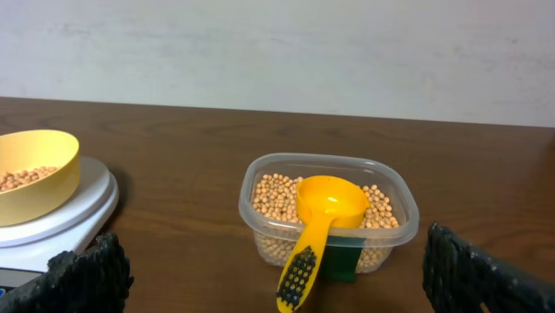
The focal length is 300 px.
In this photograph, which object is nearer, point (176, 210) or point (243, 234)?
point (243, 234)

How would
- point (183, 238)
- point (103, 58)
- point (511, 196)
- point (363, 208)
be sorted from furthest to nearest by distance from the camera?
1. point (103, 58)
2. point (511, 196)
3. point (183, 238)
4. point (363, 208)

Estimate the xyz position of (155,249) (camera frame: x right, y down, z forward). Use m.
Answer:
(-0.126, 0.096, 0.303)

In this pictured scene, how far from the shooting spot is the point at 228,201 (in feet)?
1.224

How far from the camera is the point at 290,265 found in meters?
0.202

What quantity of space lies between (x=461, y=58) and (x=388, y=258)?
1.450 ft

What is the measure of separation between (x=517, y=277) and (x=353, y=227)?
7.75 inches

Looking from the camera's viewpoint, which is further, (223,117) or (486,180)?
(223,117)

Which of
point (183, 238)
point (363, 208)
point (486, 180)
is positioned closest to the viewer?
point (363, 208)

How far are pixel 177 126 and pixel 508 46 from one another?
2.034ft

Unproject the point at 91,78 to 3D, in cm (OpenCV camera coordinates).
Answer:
(-37.7, -15.9, 59.0)

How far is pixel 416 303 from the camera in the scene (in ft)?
0.885

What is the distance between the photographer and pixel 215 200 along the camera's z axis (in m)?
0.374

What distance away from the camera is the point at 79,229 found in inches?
11.35

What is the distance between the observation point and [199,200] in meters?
0.372

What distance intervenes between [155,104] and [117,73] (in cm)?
9.2

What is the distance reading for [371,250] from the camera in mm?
258

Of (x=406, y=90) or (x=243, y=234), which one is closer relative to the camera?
(x=243, y=234)

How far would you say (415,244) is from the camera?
33.1 cm

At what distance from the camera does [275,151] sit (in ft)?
1.593

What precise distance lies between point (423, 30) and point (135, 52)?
0.533 meters

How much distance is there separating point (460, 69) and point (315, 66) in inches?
10.78

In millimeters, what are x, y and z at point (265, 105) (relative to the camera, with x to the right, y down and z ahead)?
(-24, -104, 612)
